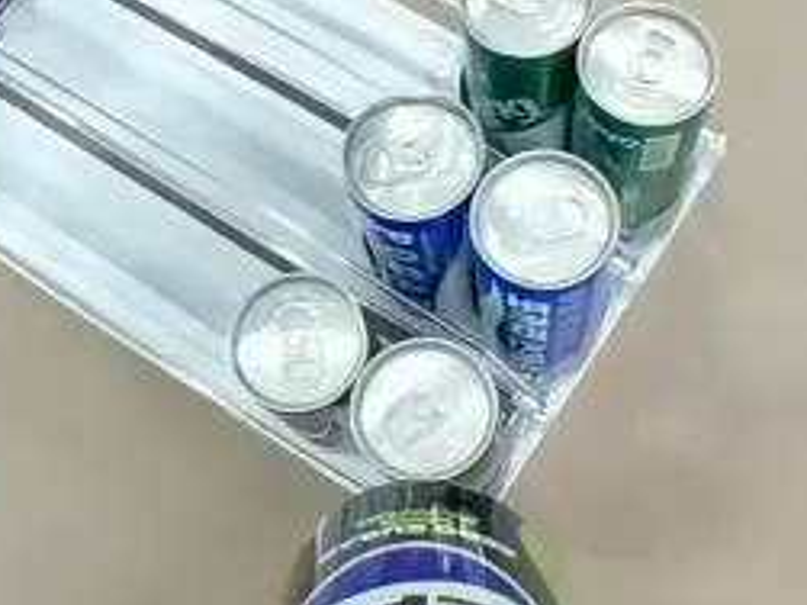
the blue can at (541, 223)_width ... 44 mm
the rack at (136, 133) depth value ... 567 mm
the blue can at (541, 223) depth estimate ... 396 mm
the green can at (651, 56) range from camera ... 404 mm
